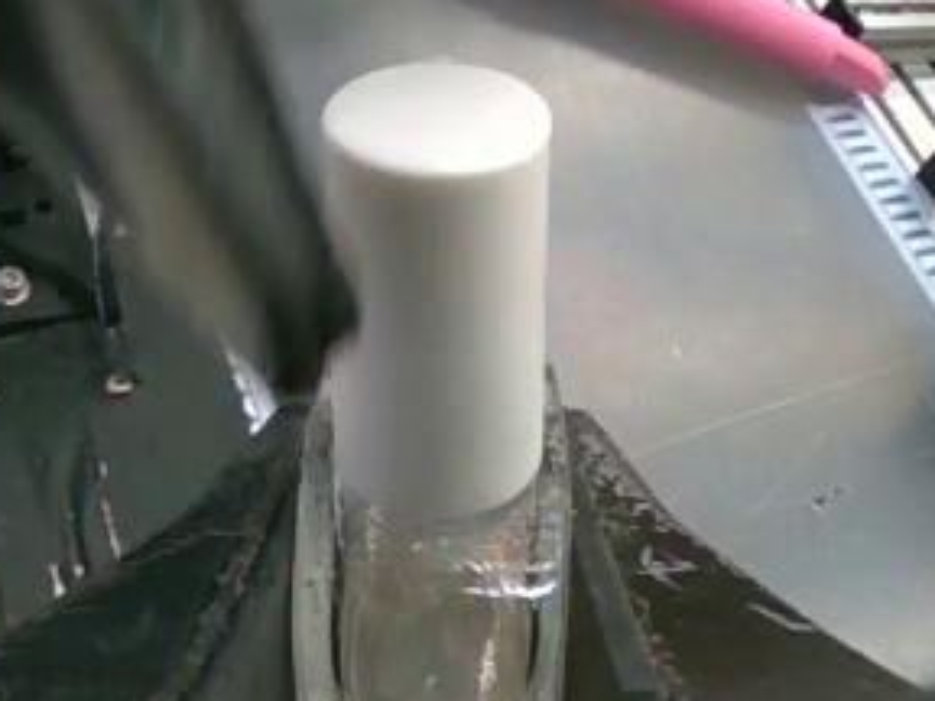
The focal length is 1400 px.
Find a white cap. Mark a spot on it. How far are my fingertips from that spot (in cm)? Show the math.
Where the fingertips would meet: at (434, 441), depth ≈ 14.9 cm
White cap: at (433, 128), depth ≈ 9.2 cm
Ahead = object depth - fingertip depth = 9.2 - 14.9 = -5.7 cm
Right of the fingertips ≈ 0.1 cm
Down from the fingertips ≈ -2.8 cm
Distance = √(ahead² + right² + down²) = √((-5.7)² + 0.1² + (-2.8)²) = 6.4 cm
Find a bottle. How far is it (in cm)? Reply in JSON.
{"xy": [433, 494], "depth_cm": 10.3}
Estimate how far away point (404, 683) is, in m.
0.107
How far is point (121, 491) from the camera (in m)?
0.475
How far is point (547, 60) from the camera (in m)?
0.688
